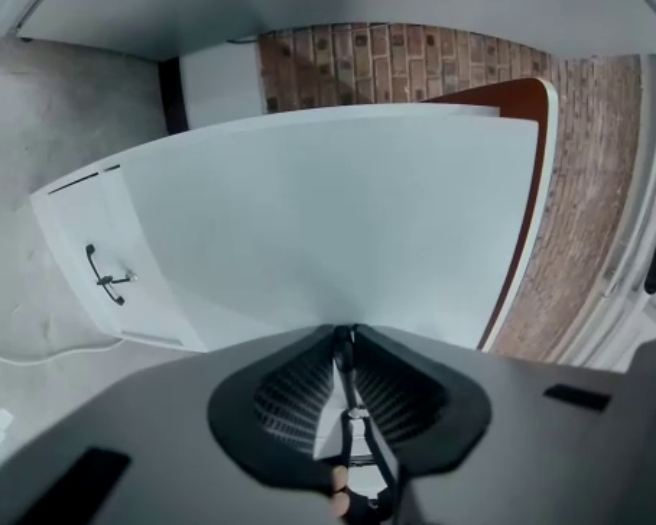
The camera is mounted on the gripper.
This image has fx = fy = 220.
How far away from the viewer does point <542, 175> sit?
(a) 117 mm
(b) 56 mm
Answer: a
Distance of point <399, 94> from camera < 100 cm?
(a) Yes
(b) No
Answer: a
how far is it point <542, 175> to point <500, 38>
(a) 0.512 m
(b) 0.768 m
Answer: b
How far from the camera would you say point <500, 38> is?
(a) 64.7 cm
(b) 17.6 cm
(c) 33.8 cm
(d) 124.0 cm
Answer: c
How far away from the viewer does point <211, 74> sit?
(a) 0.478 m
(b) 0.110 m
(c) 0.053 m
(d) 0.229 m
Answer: a
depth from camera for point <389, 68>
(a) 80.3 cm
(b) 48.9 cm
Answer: b
